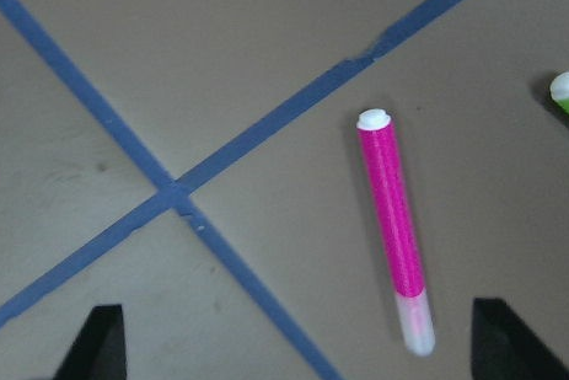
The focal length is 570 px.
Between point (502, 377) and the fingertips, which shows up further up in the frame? The fingertips.
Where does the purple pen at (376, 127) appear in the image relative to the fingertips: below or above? Above.
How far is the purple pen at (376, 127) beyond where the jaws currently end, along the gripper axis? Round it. About 10 cm.
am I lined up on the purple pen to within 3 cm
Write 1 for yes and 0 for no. 0
